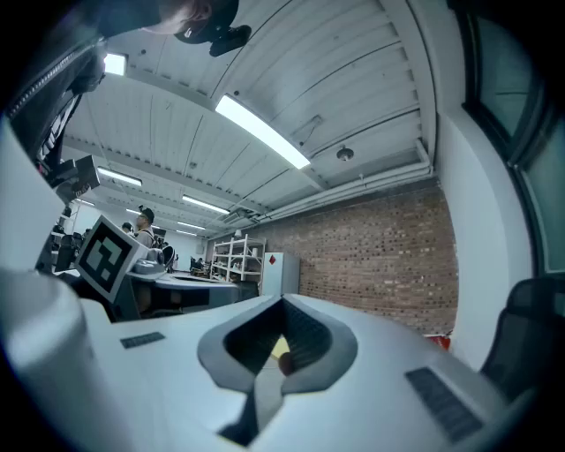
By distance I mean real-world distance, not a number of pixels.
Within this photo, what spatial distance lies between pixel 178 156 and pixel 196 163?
0.330 meters

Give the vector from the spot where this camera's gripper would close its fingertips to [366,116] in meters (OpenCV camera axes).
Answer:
(0.923, -1.283, 0.960)

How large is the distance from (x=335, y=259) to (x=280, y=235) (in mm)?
1524

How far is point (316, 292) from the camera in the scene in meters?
2.220

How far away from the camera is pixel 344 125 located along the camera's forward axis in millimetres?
1238

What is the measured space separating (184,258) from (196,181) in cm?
393.7

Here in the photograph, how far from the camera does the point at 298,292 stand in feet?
8.044

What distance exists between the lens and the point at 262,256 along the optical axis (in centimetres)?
349.4

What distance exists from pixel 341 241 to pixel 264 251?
6.694 ft

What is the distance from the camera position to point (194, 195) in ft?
10.144

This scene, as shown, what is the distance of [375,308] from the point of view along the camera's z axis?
4.901 ft

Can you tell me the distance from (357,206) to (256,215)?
2.462m

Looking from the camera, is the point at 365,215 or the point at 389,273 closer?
the point at 389,273

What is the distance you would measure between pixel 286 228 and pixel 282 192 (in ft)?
2.815

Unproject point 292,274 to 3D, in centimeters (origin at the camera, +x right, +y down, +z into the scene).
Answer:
(17.0, 83.4, 237.1)

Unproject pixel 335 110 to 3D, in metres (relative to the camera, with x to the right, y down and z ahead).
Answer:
(0.554, -1.245, 1.082)

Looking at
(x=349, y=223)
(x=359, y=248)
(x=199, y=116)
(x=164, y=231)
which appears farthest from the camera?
(x=164, y=231)

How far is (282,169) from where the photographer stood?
2135 millimetres

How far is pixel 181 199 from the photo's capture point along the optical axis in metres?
3.363

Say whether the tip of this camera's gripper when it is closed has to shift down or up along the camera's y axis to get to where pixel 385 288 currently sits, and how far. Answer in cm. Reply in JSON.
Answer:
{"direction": "down", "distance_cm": 77.1}

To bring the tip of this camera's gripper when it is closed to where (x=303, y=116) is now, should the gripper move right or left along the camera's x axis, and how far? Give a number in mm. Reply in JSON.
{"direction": "right", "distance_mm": 225}

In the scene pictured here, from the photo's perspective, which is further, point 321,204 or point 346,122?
point 321,204

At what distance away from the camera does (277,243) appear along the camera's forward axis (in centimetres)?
326.3

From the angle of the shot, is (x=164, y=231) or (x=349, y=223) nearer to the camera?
(x=349, y=223)

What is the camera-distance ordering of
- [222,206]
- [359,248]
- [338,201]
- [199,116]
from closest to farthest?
[199,116] < [359,248] < [338,201] < [222,206]

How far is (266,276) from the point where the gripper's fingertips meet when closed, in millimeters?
2442

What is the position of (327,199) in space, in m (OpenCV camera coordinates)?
(0.774, -0.515, 2.222)
